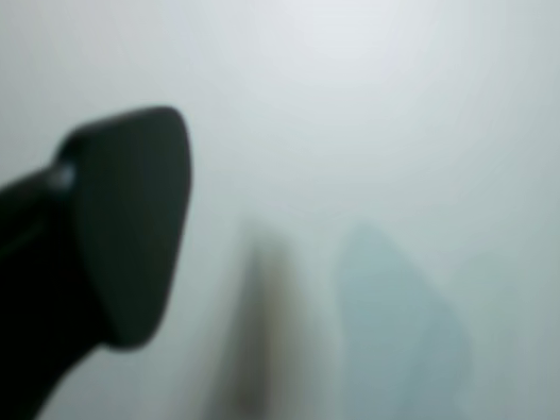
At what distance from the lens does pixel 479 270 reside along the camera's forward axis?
0.15 metres

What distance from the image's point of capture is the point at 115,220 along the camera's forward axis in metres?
0.08

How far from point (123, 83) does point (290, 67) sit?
1.97 inches

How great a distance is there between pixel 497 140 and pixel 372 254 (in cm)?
4.6

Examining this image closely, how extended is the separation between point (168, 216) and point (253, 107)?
7.6 cm

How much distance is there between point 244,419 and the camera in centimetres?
16.4

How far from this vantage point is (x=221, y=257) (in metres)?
0.17

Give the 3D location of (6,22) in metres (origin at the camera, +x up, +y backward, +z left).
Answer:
(0.057, -0.191, 0.081)

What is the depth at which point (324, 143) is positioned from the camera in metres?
0.16

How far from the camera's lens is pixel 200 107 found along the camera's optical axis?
0.17 meters

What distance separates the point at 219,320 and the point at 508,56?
108 millimetres

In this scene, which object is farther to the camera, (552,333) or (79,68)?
(79,68)

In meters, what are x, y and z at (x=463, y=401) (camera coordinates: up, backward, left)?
(-0.050, -0.147, -0.048)

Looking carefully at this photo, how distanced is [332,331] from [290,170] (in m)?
0.04

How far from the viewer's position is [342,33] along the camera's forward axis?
16.1cm

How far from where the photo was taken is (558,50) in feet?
0.47

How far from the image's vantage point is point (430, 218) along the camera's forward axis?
5.97 inches

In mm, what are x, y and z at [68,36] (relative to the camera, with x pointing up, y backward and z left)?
(52, -185, 62)

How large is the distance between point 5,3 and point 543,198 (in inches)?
6.70
